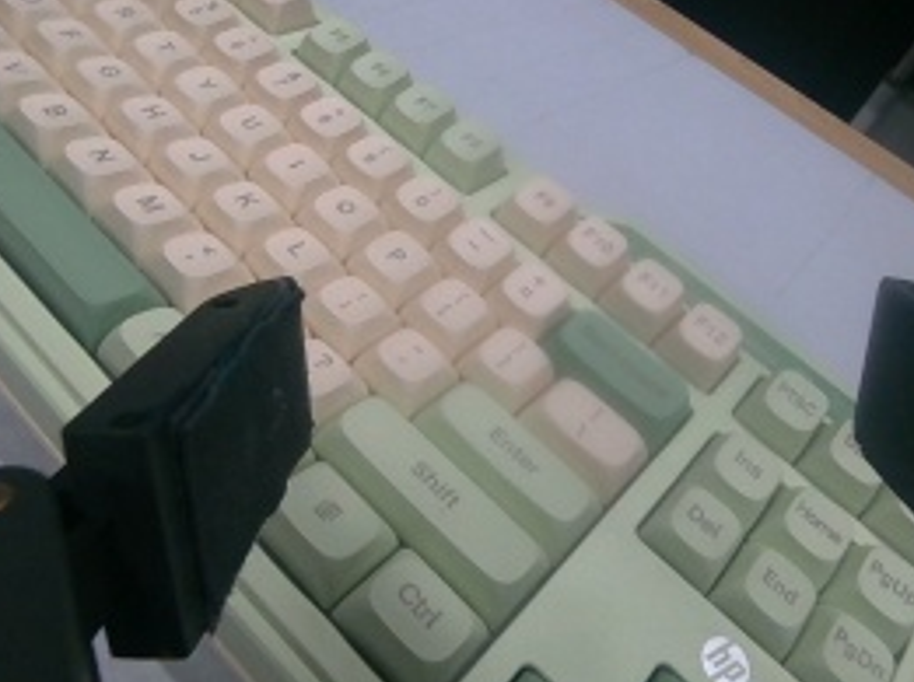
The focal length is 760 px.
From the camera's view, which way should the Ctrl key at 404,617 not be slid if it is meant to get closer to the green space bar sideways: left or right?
right
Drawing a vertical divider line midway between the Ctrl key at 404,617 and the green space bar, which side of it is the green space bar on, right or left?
left
